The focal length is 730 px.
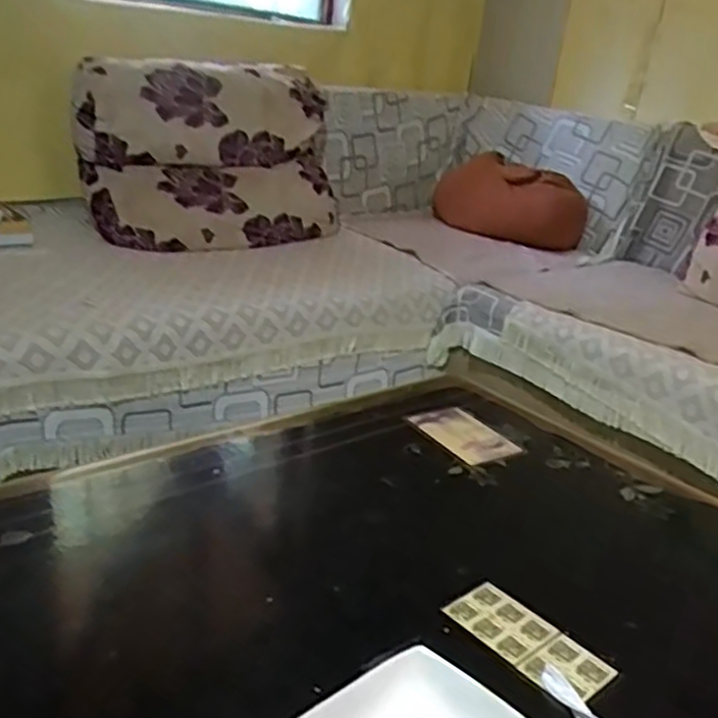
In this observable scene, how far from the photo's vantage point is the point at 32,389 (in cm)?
99.1

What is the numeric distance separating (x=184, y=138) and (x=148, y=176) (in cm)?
12.0

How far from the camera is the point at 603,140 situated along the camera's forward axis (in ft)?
6.770

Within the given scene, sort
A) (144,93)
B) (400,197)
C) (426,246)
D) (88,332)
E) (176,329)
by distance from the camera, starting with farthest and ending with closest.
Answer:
(400,197), (426,246), (144,93), (176,329), (88,332)

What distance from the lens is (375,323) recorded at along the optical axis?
5.037ft

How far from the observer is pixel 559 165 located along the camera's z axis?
2091 mm

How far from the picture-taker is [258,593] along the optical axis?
0.596 metres

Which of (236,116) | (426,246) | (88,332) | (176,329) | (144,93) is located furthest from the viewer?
(426,246)

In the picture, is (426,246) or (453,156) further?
(453,156)

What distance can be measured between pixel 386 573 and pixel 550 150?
1.780 m

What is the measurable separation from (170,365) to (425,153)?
1.245 meters

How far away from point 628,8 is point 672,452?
140.4 cm

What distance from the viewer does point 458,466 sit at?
80.5cm

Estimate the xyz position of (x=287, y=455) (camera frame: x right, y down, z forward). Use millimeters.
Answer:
(-77, 104, 787)

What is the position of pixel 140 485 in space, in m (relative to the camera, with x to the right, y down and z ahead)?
(-0.204, 0.118, 0.683)

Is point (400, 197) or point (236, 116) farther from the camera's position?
point (400, 197)

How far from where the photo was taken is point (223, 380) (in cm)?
130.7

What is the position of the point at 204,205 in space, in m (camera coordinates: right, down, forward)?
(-0.310, -0.308, 1.469)

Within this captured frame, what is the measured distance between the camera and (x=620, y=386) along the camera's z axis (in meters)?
1.372

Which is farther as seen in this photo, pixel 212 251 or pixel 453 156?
pixel 453 156

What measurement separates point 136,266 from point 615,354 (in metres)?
0.899

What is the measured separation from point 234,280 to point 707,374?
0.862m

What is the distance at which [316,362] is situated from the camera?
145.1 centimetres
